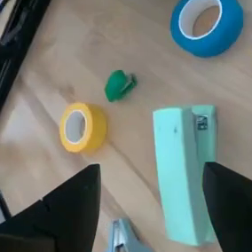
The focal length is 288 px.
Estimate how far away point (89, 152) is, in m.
0.36
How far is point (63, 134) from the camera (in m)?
0.36
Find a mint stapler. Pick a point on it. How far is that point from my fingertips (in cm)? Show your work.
Where the fingertips would meet: at (151, 173), depth: about 10.9 cm
Mint stapler: at (187, 175), depth: about 22.3 cm
Ahead = object depth - fingertip depth = 22.3 - 10.9 = 11.4 cm
Right of the fingertips: about 3.9 cm
Down from the fingertips: about 2.1 cm
Straight-line distance = sqrt(ahead^2 + right^2 + down^2) = sqrt(11.4^2 + 3.9^2 + 2.1^2) = 12.2 cm
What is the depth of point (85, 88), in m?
0.39
